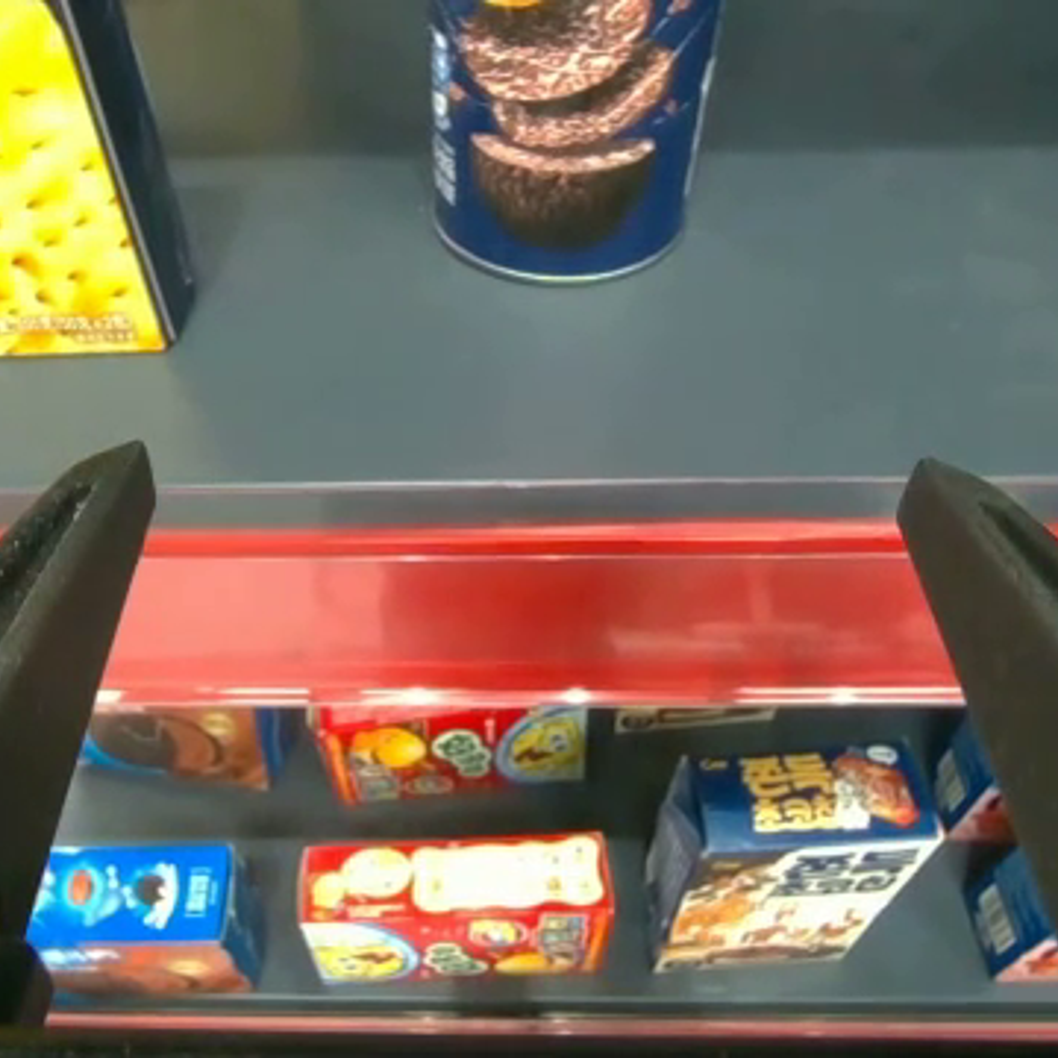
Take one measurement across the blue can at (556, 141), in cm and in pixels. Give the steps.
Physical size: about 5.7 cm
Opposite edges: (433, 141), (697, 141)
Size in the image = 697 - 433 = 264 px
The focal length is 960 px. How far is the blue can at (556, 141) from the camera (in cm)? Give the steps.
Depth = focal length * physical size / size in the image = 960 * 5.7 / 264 = 20.7 cm
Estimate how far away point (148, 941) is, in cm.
43.5
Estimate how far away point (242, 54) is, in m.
0.292
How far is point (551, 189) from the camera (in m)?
0.205
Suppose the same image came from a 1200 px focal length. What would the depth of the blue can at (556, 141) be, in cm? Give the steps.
Depth = focal length * physical size / size in the image = 1200 * 5.7 / 264 = 25.9 cm
